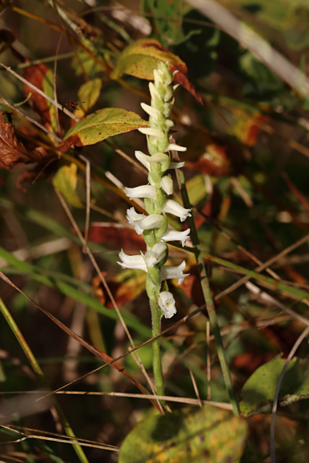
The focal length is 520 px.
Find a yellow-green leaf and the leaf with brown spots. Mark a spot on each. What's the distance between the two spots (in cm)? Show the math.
Yellow-green leaf: pixel (148, 62), depth ≈ 23.0 cm
Leaf with brown spots: pixel (186, 438), depth ≈ 20.9 cm
Gap across the image ≈ 15.9 cm
Depth gap = 23.0 - 20.9 = 2.1 cm
Total distance = √(gap across the image² + depth gap²) = √(15.9² + 2.1²) = 16.0 cm
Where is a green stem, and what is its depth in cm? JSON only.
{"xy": [156, 347], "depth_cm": 20.8}
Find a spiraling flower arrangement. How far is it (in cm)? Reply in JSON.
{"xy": [157, 209], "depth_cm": 18.7}
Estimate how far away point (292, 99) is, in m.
0.315
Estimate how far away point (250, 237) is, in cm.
33.0
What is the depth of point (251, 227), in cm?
33.6
